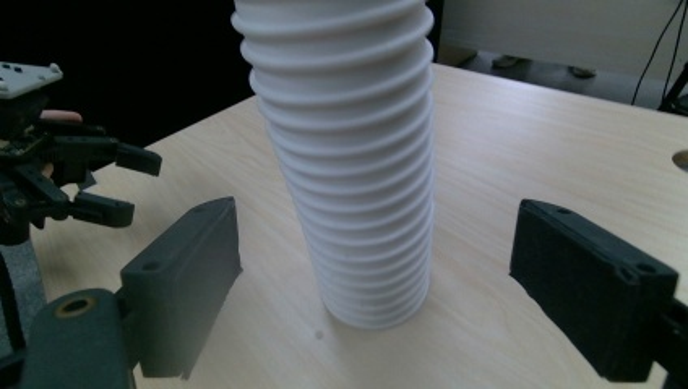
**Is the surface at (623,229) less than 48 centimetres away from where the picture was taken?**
Yes.

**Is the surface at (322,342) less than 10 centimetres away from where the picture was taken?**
No.

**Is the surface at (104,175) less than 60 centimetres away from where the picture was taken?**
Yes.

